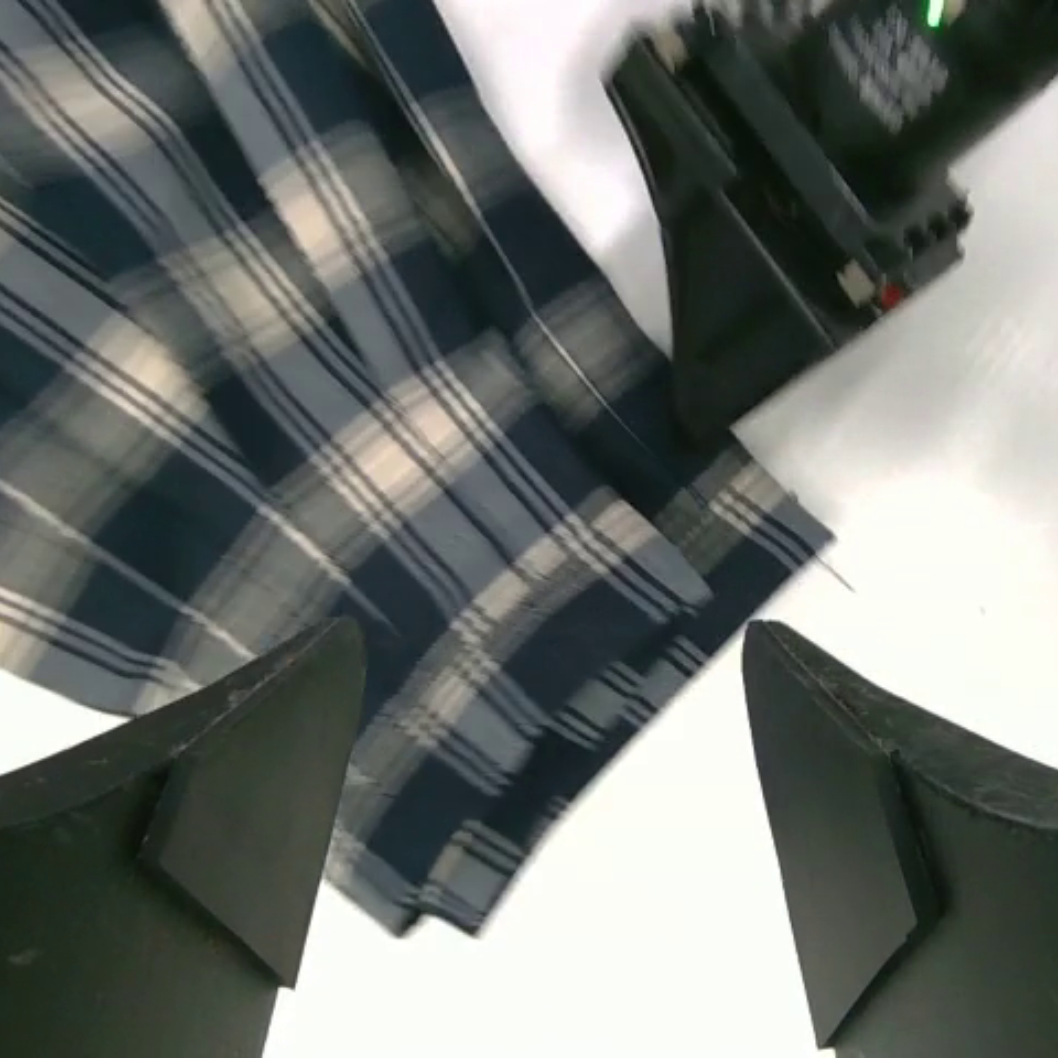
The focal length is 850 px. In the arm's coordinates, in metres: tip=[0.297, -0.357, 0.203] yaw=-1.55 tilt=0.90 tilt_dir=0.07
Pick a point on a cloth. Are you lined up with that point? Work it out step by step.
Cloth: at (247, 351)
Where the gripper would land if lowered straight down: (600, 580)
Gap right in the picture ≈ -0.128 m
Gap up in the picture ≈ 0.083 m
Picture right, in the arm's axes = (cos(yaw), sin(yaw)) = (cos(-1.55), sin(-1.55)) = (0.021, -1.000)
Picture up, in the arm's axes = (-sin(yaw), cos(yaw)) = (1.000, 0.021)
Move = gap right × picture right + gap up × picture up = -0.128 × (0.021, -1.000) + 0.083 × (1.000, 0.021) = (0.080, 0.130) m
Target = tip + move = (0.297, -0.357) + (0.080, 0.130) = (0.377, -0.227) m
Distance to move = √(0.080² + 0.130²) = 0.153 m
Lined up (within 0.02 m)? 0.153 ≥ 0.02, so no
